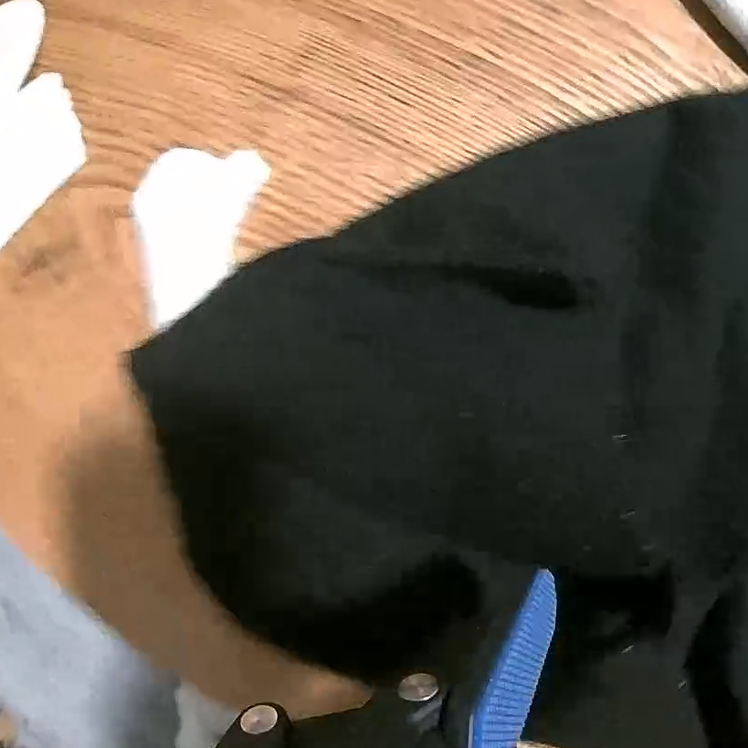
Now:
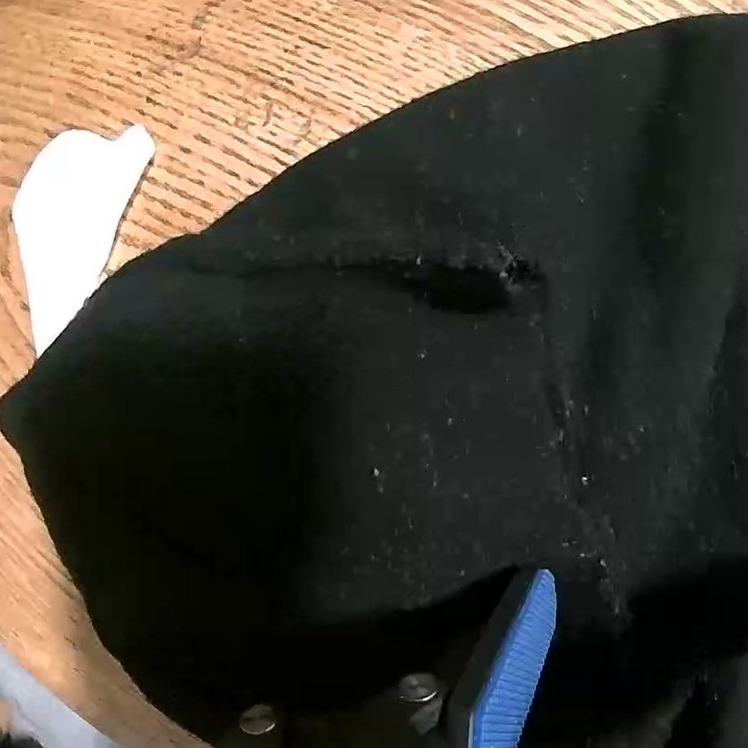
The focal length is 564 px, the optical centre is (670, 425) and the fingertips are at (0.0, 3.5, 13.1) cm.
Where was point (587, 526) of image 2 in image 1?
[619, 489]
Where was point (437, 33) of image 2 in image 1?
[496, 100]
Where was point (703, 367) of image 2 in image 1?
[707, 361]
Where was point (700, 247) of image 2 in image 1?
[702, 271]
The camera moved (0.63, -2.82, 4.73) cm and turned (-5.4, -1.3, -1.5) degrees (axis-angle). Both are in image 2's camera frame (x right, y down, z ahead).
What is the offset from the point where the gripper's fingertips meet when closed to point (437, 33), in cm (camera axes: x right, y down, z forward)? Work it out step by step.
Same point in image 1: (496, 100)
Lens distortion: too large to triangulate
Depth by eye ≈ 11.4 cm
Right of the camera ≈ -6.3 cm
Down from the camera ≈ -10.5 cm
Offset = (right, down, depth) - fingertips = (-6.3, -10.5, 11.4) - (0.0, 3.5, 13.1) = (-6.3, -14.0, -1.7) cm
Would closing now pinch that exact spot? no
